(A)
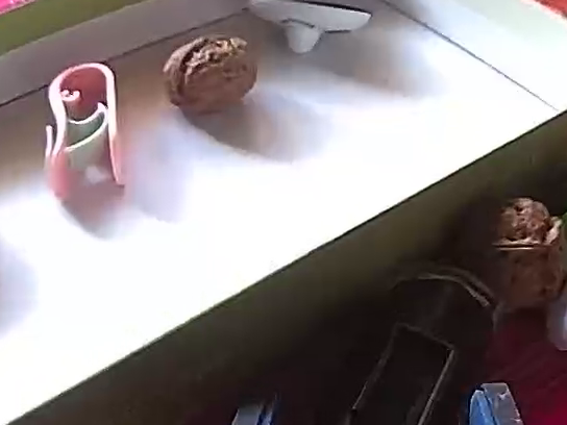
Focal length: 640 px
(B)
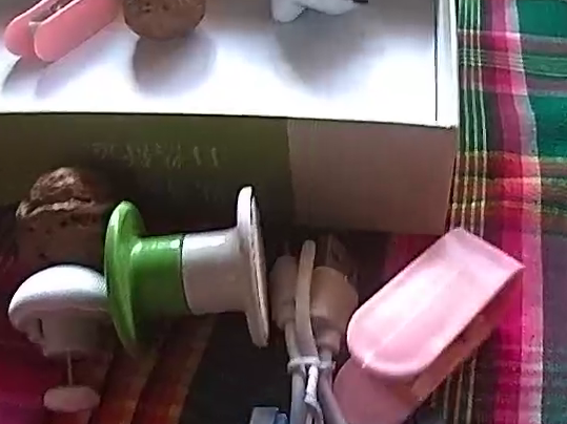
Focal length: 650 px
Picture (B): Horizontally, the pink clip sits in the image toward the right.
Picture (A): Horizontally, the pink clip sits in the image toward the left.
